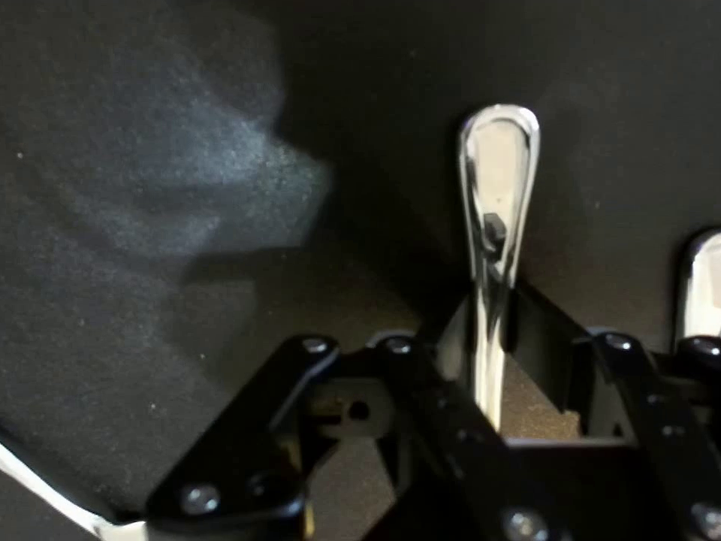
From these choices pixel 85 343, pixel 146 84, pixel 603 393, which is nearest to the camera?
pixel 603 393

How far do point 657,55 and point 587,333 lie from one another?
3.13 inches

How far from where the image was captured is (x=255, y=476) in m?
0.087

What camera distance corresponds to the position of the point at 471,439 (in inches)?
3.42

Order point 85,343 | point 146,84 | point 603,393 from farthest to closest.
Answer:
point 85,343 → point 146,84 → point 603,393

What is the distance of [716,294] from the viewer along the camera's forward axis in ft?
0.544

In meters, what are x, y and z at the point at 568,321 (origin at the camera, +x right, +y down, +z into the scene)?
(0.051, 0.013, 0.132)

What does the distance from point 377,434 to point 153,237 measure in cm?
8.1

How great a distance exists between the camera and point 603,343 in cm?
11.6

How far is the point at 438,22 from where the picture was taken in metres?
0.138

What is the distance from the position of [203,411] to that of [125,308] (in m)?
0.039

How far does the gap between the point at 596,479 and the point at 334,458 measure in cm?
4.5

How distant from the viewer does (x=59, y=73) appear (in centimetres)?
13.7

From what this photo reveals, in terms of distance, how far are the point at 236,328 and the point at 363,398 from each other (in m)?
0.066

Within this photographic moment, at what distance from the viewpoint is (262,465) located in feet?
0.293

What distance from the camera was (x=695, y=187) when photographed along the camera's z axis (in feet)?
0.516

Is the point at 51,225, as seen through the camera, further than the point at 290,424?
Yes

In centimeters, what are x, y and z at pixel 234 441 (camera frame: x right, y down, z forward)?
(-2.1, 2.9, 9.5)

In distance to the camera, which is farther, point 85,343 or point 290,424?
point 85,343

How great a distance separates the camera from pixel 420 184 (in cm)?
15.2

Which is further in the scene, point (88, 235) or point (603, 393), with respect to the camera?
point (88, 235)

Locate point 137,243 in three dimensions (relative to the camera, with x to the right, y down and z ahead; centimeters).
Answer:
(-6.0, -0.7, 15.3)

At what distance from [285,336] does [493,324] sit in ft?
0.205
